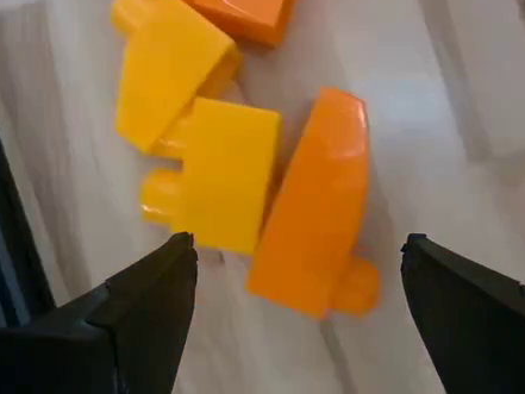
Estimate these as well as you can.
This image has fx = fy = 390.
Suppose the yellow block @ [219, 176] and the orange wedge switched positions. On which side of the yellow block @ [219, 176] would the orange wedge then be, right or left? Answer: left
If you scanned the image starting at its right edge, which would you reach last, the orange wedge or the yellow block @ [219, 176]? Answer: the yellow block
